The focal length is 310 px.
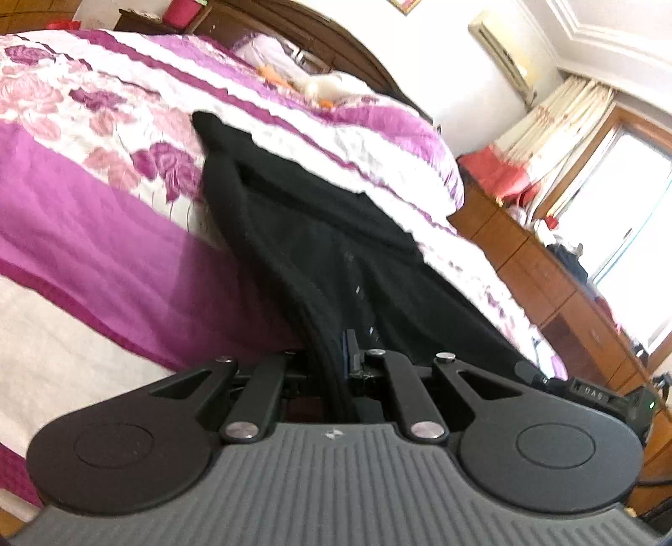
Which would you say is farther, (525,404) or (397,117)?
(397,117)

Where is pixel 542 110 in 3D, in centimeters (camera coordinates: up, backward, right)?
(143.9, -220.9, 194.2)

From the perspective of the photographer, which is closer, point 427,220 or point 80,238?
point 80,238

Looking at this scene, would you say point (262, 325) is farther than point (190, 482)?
Yes

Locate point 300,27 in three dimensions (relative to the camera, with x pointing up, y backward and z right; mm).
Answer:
(1644, -1719, -237)

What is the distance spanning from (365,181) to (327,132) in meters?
0.323

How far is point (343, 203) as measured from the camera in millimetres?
431

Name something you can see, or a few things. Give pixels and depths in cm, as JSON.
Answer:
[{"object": "black knit cardigan", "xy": [319, 235], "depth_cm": 33.7}, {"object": "dark wooden headboard", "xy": [336, 46], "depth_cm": 186.7}, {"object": "wooden dresser", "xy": [567, 294], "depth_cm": 142.9}]

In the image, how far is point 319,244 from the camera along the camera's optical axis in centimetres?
32.5

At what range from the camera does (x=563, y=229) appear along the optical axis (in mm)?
2092

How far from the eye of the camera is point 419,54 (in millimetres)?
2011

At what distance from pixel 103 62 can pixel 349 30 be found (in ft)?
6.799

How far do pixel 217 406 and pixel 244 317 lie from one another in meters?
0.141

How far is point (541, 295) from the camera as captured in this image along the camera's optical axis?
1570 millimetres

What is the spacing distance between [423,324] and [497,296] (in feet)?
1.959

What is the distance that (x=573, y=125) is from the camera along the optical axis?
6.194 ft

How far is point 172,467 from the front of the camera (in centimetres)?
4.4

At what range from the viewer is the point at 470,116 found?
2.389 metres
